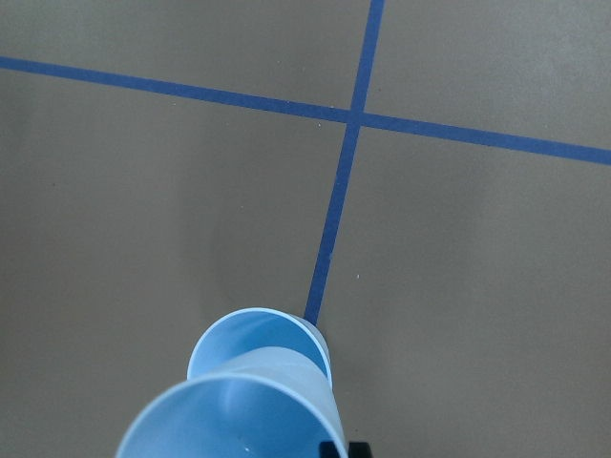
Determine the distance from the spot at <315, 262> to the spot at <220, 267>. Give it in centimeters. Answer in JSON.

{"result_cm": 7.1}

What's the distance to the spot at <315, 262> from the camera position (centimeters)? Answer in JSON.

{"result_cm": 31.3}

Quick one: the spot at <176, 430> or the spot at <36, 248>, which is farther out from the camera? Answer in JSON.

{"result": "spot at <36, 248>"}

